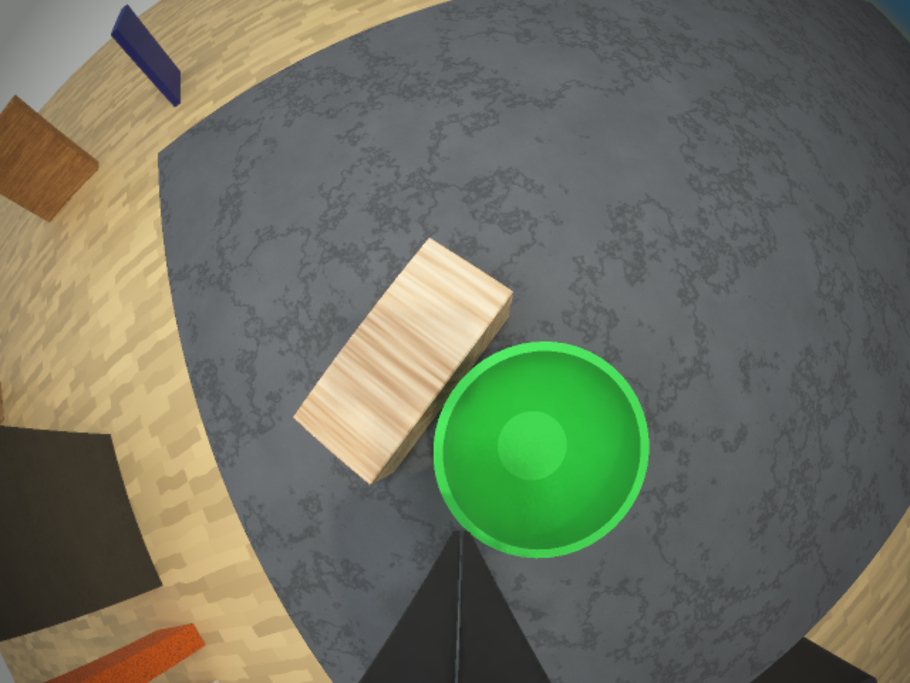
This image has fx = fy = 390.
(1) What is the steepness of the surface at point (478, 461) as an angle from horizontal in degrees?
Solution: 51 deg
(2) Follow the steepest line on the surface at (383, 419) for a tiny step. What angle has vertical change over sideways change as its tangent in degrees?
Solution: 0 deg
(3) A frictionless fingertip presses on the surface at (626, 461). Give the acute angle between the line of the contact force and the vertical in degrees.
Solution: 77 deg
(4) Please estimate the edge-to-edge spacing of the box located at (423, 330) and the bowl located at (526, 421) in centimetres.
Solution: 0.5 cm
